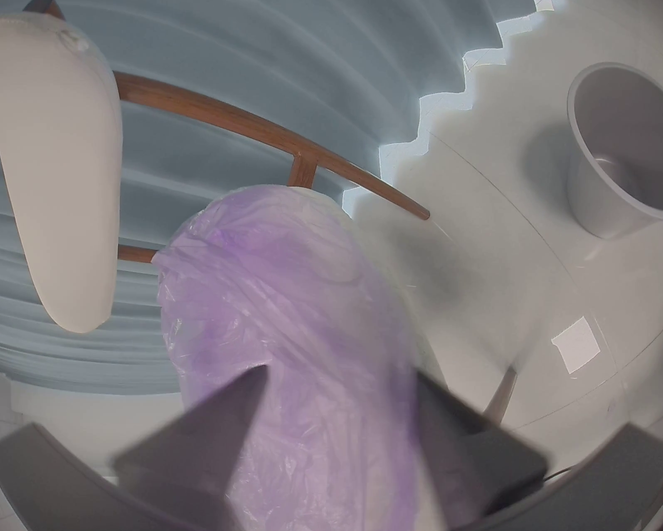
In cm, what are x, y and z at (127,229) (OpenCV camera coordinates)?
(-45.3, -7.5, 36.0)

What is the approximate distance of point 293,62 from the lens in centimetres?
29.9

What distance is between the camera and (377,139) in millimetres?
516

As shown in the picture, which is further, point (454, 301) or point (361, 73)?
point (454, 301)

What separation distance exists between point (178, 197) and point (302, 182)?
1.104 feet

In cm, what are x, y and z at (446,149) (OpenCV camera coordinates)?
(31.2, -30.9, 49.3)

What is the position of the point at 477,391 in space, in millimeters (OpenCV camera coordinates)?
(315, 273, 374)

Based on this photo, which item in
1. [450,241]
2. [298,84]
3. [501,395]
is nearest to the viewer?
[501,395]

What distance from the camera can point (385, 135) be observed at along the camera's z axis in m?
0.491

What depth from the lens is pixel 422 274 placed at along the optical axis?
509 mm

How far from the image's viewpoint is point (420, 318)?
500 mm

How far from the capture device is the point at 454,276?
17.80 inches

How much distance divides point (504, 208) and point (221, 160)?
63.2cm

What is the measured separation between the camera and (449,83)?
38.6 cm

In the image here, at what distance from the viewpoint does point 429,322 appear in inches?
18.87

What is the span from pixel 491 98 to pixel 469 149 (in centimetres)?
17.5

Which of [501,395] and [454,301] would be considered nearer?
[501,395]

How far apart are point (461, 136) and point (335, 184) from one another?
38.3 cm

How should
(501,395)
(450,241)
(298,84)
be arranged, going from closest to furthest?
(501,395) < (298,84) < (450,241)

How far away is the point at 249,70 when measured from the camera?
0.302 m

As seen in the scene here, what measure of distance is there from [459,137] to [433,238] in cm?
28.6

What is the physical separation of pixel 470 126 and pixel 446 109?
0.103 metres

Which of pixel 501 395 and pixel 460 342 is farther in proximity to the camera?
pixel 460 342
